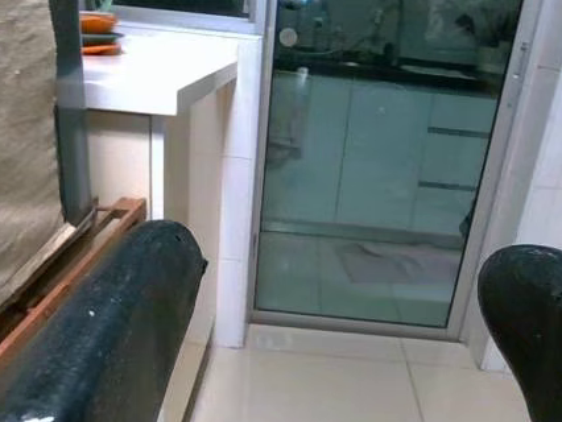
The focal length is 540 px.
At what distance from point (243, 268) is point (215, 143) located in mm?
318

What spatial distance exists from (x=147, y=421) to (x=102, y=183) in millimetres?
696

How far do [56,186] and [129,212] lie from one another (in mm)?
179

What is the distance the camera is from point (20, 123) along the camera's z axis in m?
0.43

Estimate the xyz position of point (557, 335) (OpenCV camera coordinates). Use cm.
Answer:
(4.0, 1.8, 7.5)

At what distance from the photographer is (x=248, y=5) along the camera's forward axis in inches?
41.52

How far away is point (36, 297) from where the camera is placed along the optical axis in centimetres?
48.7

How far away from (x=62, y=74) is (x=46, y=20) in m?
0.06

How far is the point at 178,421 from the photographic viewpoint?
994mm

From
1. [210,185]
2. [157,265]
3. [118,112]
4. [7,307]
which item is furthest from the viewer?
[210,185]

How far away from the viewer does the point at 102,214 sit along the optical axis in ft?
2.22

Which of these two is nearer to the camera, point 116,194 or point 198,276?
point 198,276

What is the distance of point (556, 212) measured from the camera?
3.619 ft

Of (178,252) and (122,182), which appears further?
(122,182)

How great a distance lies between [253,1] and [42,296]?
0.76m

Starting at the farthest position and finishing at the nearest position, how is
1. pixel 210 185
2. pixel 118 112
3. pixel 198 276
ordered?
pixel 210 185 > pixel 118 112 > pixel 198 276

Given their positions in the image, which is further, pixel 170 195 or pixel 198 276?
pixel 170 195

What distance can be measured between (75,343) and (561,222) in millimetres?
1216

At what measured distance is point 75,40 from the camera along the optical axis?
1.721ft

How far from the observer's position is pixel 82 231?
0.59 metres

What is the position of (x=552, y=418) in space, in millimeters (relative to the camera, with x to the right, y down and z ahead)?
(41, 32, 79)

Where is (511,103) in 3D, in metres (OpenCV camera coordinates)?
(0.505, -0.237, 1.146)

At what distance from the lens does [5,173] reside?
41.5 cm
